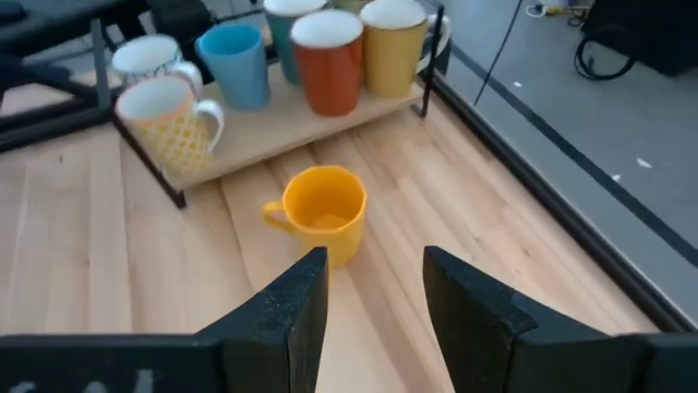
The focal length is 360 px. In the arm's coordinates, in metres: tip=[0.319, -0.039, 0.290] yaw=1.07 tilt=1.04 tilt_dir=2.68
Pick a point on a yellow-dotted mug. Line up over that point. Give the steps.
Yellow-dotted mug: pixel (175, 118)
Spot straight below the gripper: below the image
Error right in the image ≈ -0.208 m
Error up in the image ≈ 0.258 m
Image right, in the arm's axes = (cos(yaw), sin(yaw)) = (cos(1.07), sin(1.07)) = (0.480, 0.877)
Image up, in the arm's axes = (-sin(yaw), cos(yaw)) = (-0.877, 0.480)
Move = error right × image right + error up × image up = -0.208 × (0.480, 0.877) + 0.258 × (-0.877, 0.480) = (-0.326, -0.059) m
Target = tip + move = (0.319, -0.039) + (-0.326, -0.059) = (-0.007, -0.098) m
Distance to move = √((-0.326)² + (-0.059)²) = 0.331 m
Lined up already (within 0.02 m)? 0.331 ≥ 0.02, so no
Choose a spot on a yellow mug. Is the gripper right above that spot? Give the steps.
Yellow mug: pixel (395, 44)
Spot straight below the gripper: below the image
Error right in the image ≈ 0.044 m
Error up in the image ≈ 0.395 m
Image right, in the arm's axes = (cos(yaw), sin(yaw)) = (cos(1.07), sin(1.07)) = (0.480, 0.877)
Image up, in the arm's axes = (-sin(yaw), cos(yaw)) = (-0.877, 0.480)
Move = error right × image right + error up × image up = 0.044 × (0.480, 0.877) + 0.395 × (-0.877, 0.480) = (-0.325, 0.228) m
Target = tip + move = (0.319, -0.039) + (-0.325, 0.228) = (-0.006, 0.189) m
Distance to move = √((-0.325)² + 0.228²) = 0.397 m
Lined up (within 0.02 m)? 0.397 ≥ 0.02, so no
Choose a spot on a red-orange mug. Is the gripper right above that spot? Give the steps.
Red-orange mug: pixel (326, 57)
Spot straight below the gripper: below the image
Error right in the image ≈ -0.044 m
Error up in the image ≈ 0.358 m
Image right, in the arm's axes = (cos(yaw), sin(yaw)) = (cos(1.07), sin(1.07)) = (0.480, 0.877)
Image up, in the arm's axes = (-sin(yaw), cos(yaw)) = (-0.877, 0.480)
Move = error right × image right + error up × image up = -0.044 × (0.480, 0.877) + 0.358 × (-0.877, 0.480) = (-0.335, 0.133) m
Target = tip + move = (0.319, -0.039) + (-0.335, 0.133) = (-0.016, 0.094) m
Distance to move = √((-0.335)² + 0.133²) = 0.360 m
Lined up (within 0.02 m)? 0.360 ≥ 0.02, so no
